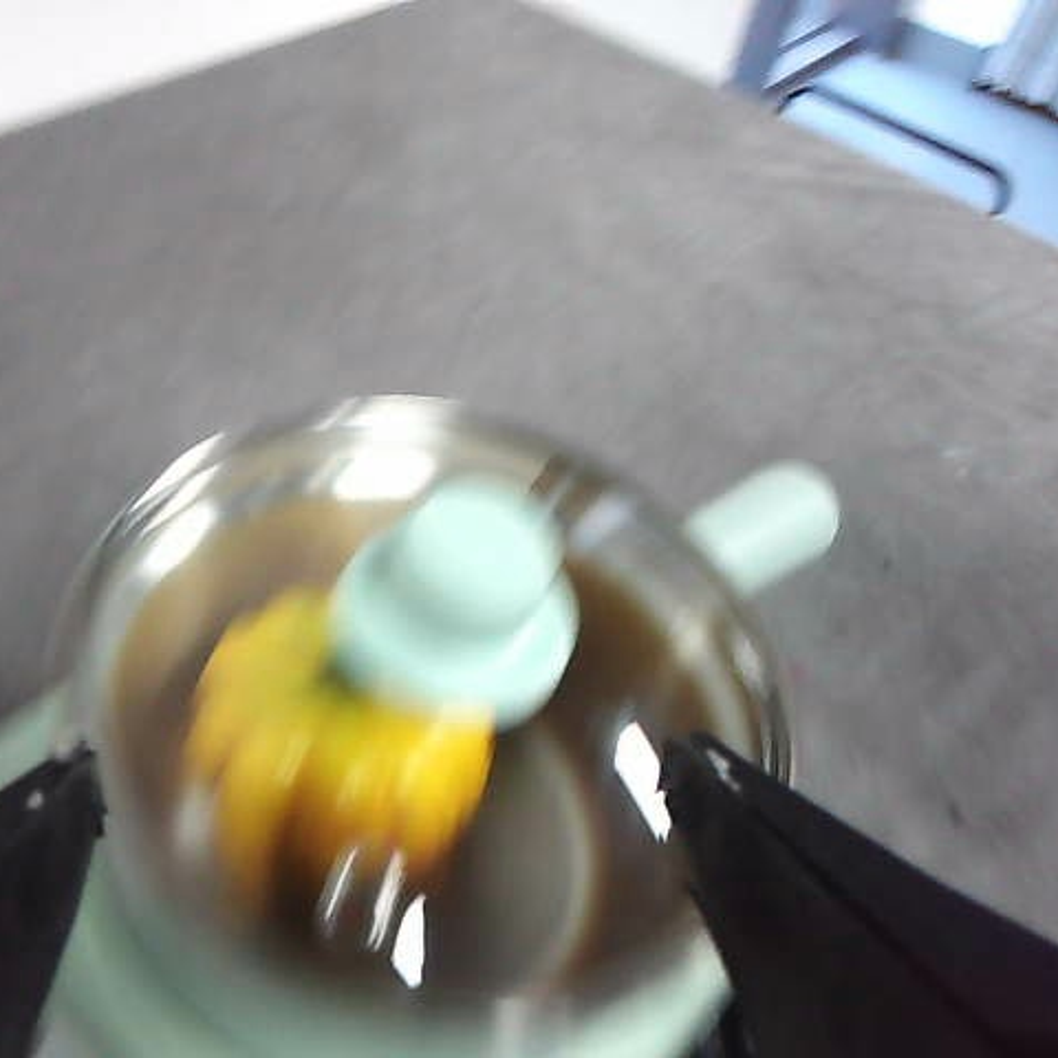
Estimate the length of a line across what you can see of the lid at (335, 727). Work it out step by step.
Real span ≈ 14.6 cm
Endpoints: (87, 730), (779, 722)
Apparent span = √((779 − 87)² + (730 − 722)²) = 692 px
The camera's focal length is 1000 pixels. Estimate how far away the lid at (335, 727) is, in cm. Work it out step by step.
Distance = focal length × real span / apparent span = 1000 × 14.6 / 692 = 21.1 cm
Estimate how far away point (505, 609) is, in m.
0.18
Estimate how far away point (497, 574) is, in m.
0.18
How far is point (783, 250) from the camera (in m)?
0.62
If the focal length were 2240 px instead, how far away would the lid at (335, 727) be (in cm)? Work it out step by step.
Distance = focal length × real span / apparent span = 2240 × 14.6 / 692 = 47.3 cm
